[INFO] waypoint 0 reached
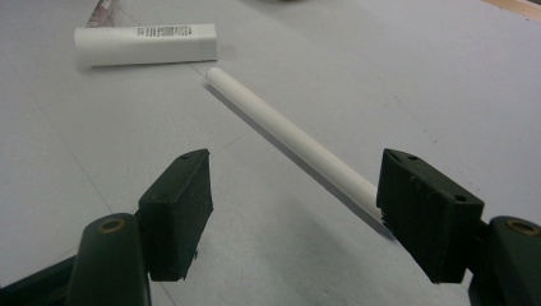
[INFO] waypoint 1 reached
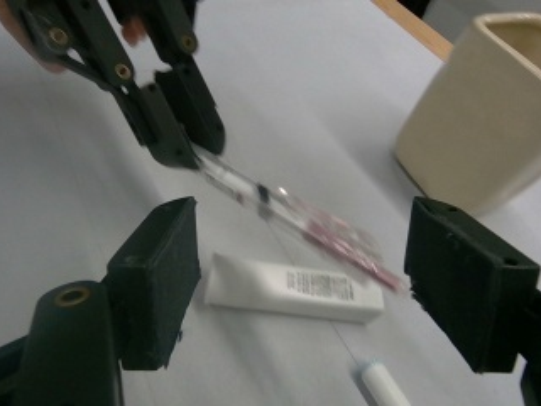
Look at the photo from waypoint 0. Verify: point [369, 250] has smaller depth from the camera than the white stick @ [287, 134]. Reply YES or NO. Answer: YES
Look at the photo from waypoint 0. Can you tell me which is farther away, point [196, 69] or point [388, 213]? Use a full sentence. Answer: Comparing point [388, 213] and point [196, 69], the more distant object is point [196, 69].
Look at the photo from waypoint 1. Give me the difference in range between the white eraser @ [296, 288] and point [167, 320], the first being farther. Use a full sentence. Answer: With point [167, 320] set to zero depth, the white eraser @ [296, 288] sits at 101 millimeters.
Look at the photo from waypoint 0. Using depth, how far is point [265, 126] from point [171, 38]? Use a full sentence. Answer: The real-world distance between point [265, 126] and point [171, 38] is approximately 90 millimeters.
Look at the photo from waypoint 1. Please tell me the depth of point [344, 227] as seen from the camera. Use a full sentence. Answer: Point [344, 227] sits 143 millimeters from the camera.
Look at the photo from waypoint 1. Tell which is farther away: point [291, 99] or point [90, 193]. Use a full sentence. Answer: In terms of distance to the camera, between point [291, 99] and point [90, 193] the larger belongs to point [291, 99].
